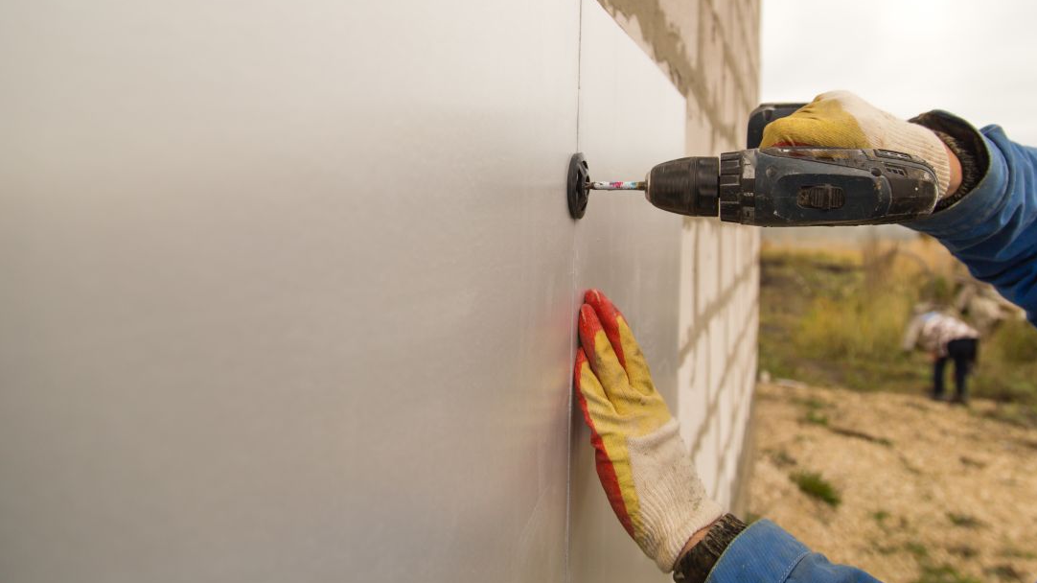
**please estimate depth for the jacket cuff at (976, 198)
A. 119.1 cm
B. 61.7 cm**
B.

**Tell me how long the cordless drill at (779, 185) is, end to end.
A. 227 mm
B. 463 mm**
A.

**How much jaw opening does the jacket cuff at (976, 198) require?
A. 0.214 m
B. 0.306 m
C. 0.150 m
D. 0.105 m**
D.

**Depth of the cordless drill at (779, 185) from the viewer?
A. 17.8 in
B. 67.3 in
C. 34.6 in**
A.

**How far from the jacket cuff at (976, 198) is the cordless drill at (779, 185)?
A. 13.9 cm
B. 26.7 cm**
B.

